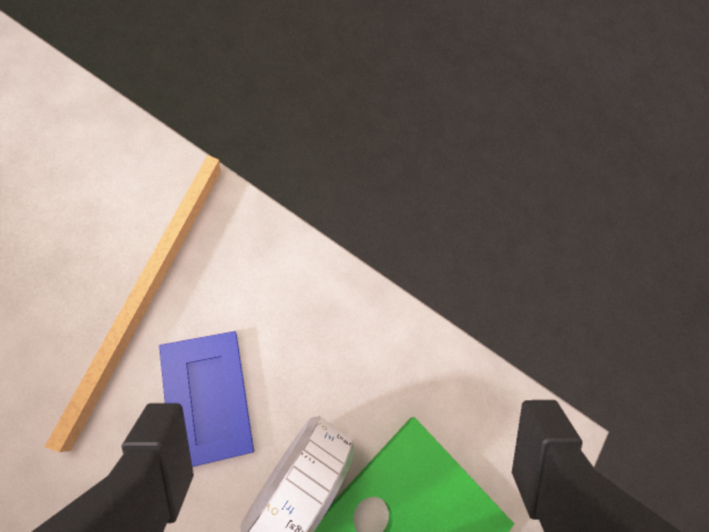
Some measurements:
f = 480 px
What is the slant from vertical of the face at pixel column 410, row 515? 90°
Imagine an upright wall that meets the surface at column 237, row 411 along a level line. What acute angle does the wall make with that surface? 90°
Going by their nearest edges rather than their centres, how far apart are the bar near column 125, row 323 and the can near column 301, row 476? 13.0 cm
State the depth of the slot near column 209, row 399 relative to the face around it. 0.4 cm
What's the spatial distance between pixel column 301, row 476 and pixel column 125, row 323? 17.4 cm
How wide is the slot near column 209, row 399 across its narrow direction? 2.6 cm
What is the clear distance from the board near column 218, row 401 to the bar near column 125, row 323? 2.3 cm
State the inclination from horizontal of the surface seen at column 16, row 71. 0°
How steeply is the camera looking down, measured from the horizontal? 69°
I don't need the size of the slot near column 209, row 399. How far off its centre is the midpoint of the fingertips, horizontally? 7.2 cm
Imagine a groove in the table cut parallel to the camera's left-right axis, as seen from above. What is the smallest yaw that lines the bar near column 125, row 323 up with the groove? 70°
